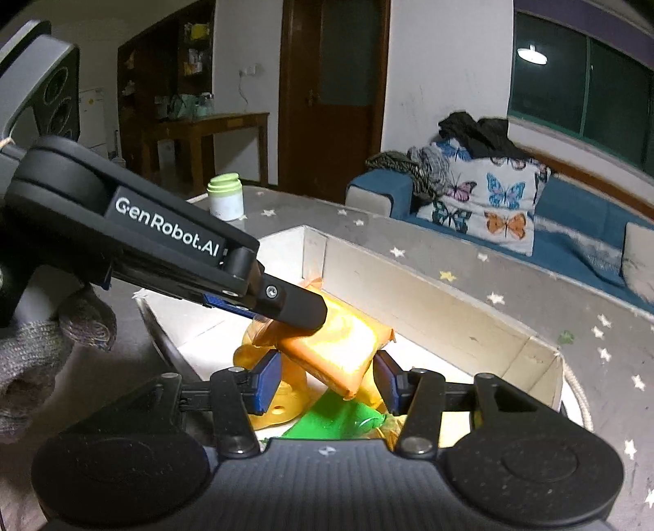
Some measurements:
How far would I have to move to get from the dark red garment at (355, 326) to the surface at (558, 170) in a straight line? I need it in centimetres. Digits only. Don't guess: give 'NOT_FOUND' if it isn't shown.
NOT_FOUND
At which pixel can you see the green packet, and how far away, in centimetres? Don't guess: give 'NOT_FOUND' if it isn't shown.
(339, 423), 16 cm
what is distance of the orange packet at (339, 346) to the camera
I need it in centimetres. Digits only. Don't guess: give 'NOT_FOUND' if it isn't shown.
13
